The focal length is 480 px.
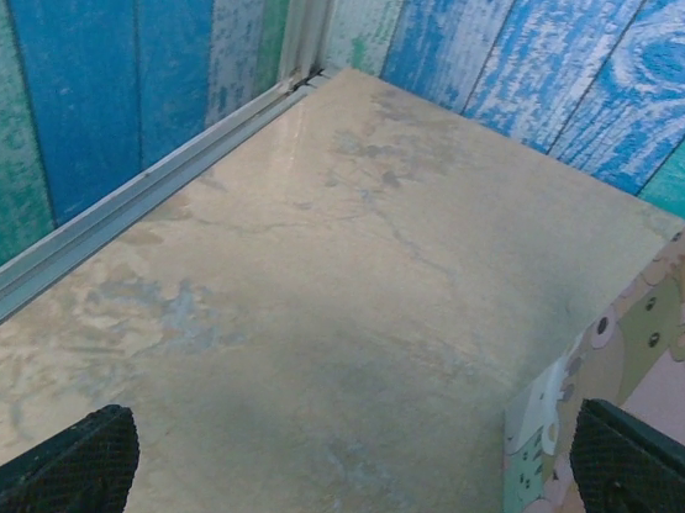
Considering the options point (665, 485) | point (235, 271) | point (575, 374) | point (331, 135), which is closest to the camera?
point (665, 485)

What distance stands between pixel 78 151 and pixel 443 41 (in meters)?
0.337

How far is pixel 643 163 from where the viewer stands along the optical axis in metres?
0.448

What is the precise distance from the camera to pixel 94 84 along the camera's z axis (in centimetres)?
29.3

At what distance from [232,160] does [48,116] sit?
4.47 inches

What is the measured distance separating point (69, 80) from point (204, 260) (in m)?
0.128

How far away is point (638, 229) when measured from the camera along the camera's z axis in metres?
0.412

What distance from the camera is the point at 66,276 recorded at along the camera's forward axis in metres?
0.250

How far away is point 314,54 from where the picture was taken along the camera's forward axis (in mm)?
500

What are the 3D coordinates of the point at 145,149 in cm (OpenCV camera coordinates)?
(-15.0, -8.1, 36.8)

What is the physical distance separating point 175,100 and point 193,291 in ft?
0.606

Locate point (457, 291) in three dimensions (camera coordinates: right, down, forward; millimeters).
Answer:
(74, 23, 308)

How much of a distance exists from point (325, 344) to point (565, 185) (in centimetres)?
29.7

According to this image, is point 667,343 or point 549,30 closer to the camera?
point 667,343

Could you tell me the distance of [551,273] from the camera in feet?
1.128

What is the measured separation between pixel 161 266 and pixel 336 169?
6.13 inches

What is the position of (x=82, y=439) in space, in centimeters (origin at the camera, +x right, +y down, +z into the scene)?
(-4.3, 3.0, 7.9)

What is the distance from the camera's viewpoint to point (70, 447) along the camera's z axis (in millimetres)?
76

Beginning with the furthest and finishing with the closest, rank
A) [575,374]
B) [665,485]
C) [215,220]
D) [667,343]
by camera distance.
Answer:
[215,220] → [575,374] → [667,343] → [665,485]

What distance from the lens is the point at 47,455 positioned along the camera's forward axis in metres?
0.072

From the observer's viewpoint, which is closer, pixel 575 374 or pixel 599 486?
pixel 599 486

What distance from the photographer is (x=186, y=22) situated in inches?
13.50

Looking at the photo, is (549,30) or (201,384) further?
(549,30)
